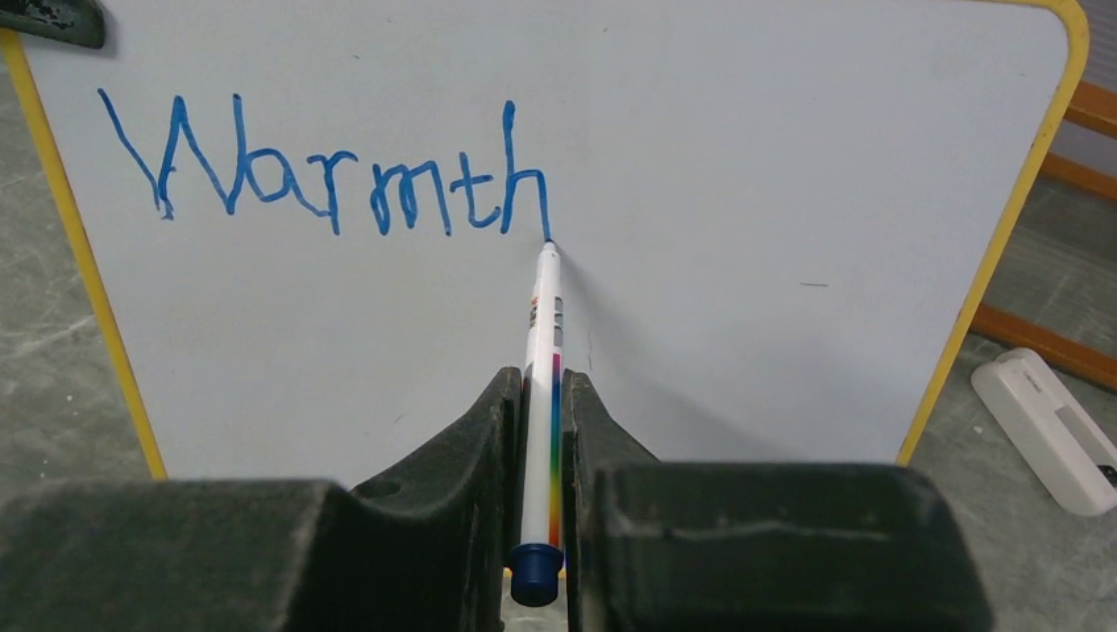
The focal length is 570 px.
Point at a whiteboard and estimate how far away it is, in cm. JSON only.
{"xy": [777, 152], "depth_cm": 19.8}
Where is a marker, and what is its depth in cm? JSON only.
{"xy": [536, 553], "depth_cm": 9.7}
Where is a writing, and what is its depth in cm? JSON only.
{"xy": [397, 177], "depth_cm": 19.9}
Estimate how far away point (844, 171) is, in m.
0.201
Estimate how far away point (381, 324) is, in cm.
22.5
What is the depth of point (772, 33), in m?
0.181
